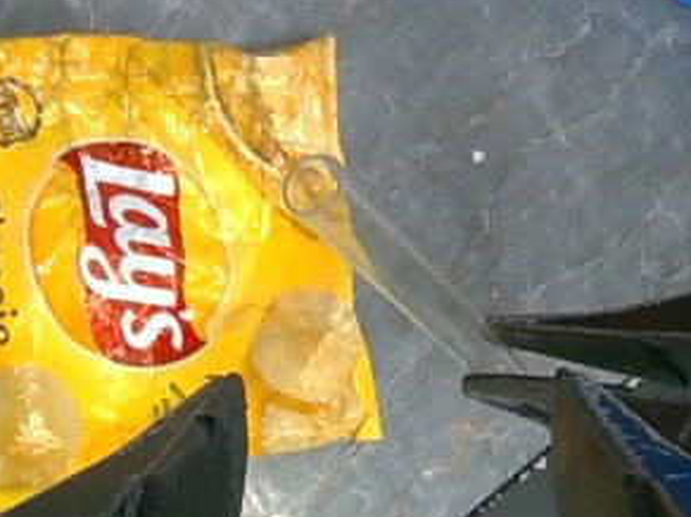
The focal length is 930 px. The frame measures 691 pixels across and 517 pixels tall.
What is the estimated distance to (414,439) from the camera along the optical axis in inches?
17.00

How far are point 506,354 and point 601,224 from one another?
191 mm

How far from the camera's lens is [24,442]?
0.321 m

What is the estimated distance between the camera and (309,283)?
389 mm

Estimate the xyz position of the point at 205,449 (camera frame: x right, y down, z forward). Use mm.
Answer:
(-17, 24, 117)

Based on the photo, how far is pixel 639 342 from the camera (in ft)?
0.874

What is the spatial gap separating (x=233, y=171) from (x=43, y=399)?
4.54 inches

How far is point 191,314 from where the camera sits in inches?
14.36

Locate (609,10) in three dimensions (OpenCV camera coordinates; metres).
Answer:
(0.144, -0.135, 0.499)

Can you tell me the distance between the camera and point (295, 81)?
0.386 m

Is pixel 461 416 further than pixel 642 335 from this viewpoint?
Yes

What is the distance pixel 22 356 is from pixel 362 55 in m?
0.197

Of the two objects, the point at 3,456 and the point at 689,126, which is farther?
the point at 689,126

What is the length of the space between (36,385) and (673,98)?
0.381 meters

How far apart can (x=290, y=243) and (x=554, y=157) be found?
163mm

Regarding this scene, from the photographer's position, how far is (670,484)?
93 mm

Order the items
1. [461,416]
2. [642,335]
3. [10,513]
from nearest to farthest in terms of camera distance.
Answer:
[10,513] → [642,335] → [461,416]

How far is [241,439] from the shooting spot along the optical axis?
147 mm

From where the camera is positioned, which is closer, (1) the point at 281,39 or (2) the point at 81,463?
(2) the point at 81,463

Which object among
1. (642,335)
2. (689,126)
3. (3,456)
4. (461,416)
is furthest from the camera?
(689,126)

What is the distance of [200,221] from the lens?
0.372 m

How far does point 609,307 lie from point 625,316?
0.768 ft

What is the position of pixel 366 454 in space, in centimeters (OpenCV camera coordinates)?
(1.0, 8.8, 41.9)
